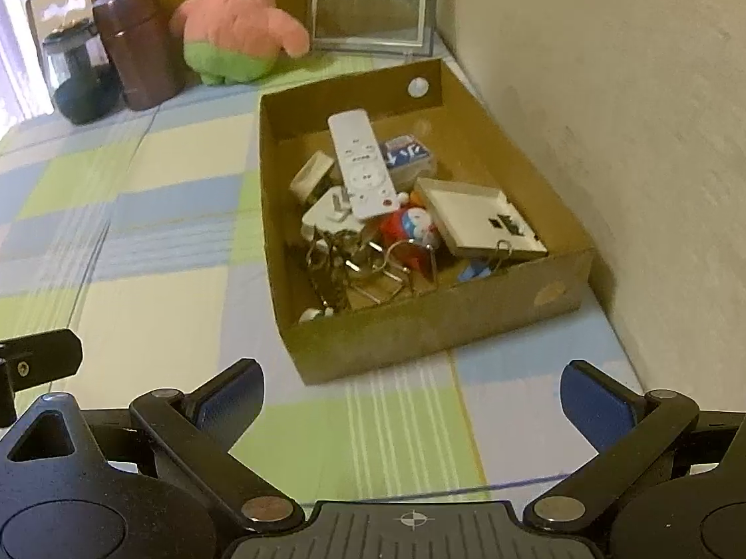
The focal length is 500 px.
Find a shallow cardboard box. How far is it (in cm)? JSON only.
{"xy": [428, 325], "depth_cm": 32.1}
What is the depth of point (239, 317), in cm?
38.2
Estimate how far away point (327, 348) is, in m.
0.311
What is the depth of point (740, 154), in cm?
19.1
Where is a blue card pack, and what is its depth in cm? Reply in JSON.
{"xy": [411, 156], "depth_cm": 46.2}
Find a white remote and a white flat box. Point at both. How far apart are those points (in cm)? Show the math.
White remote: pixel (361, 166), depth ≈ 43.6 cm
White flat box: pixel (481, 219), depth ≈ 40.9 cm
Offset in the image plane ≈ 11.2 cm
Depth offset = 43.6 − 40.9 = 2.7 cm
Straight-line distance = √(offset in the image plane² + depth offset²) = √(11.2² + 2.7²) = 11.5 cm
